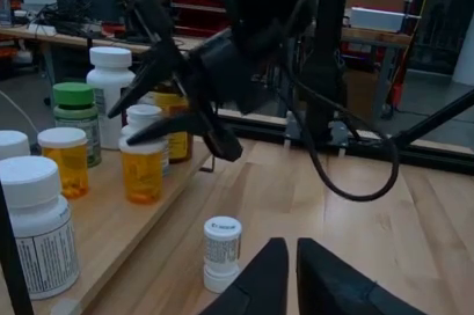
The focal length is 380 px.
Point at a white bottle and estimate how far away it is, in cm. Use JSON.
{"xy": [111, 78], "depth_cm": 48.3}
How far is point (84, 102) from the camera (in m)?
0.44
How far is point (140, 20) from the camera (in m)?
0.34
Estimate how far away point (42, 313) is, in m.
0.26
